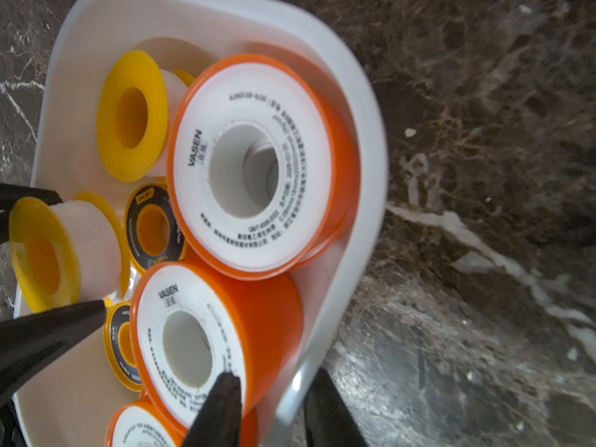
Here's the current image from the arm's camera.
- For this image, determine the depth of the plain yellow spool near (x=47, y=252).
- 0.12 metres
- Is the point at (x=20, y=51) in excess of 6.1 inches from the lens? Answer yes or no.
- Yes
